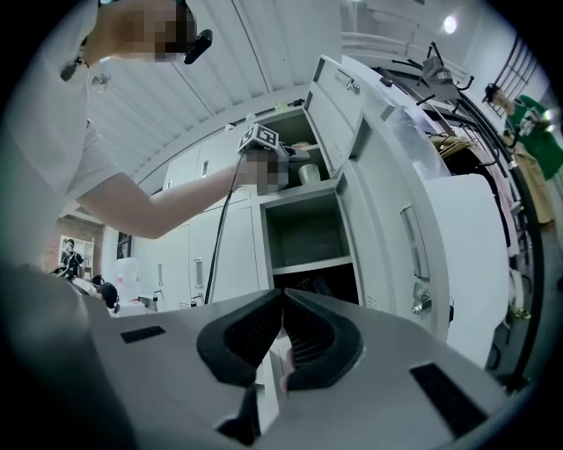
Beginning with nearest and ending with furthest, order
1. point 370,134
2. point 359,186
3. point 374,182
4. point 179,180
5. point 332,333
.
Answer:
point 332,333 < point 370,134 < point 374,182 < point 359,186 < point 179,180

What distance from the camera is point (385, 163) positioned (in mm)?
155

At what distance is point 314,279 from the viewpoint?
0.391m

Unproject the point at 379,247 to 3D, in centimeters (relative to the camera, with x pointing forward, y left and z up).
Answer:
(19.6, -16.7, -3.9)

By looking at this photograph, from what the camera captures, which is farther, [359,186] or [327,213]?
[327,213]

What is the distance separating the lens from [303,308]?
7.9 cm

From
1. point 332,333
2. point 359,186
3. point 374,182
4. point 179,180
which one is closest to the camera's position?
point 332,333

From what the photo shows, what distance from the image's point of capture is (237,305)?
7.5 cm

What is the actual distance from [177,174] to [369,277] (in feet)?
3.078

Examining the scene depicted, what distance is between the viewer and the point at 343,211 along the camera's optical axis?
14.15 inches

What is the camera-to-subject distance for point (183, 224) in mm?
493

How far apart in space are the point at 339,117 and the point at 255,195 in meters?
0.358

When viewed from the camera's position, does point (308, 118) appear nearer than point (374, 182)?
No

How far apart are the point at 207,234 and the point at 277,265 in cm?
28.5

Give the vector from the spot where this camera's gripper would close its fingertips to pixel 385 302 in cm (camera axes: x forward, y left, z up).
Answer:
(7.6, -19.3, -8.7)

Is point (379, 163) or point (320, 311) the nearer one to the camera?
point (320, 311)

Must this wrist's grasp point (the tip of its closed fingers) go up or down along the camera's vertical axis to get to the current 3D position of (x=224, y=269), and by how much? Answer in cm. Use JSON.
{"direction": "down", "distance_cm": 9.1}

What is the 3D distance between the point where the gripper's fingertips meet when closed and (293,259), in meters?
0.645

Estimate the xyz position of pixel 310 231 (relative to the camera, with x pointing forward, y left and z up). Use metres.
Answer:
(0.746, -0.165, -0.040)

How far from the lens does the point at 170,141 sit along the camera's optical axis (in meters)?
1.399

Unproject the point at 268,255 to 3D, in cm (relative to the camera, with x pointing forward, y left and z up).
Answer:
(39.7, 4.0, -9.3)

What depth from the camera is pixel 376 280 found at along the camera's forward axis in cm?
22.8

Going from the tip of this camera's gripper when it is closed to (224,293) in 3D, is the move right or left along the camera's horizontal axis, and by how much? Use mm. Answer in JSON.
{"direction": "left", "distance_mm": 174}

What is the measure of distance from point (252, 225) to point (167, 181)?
655 millimetres

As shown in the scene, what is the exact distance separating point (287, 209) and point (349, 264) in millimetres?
295

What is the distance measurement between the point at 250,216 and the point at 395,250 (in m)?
0.382

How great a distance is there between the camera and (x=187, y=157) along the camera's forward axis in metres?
0.612
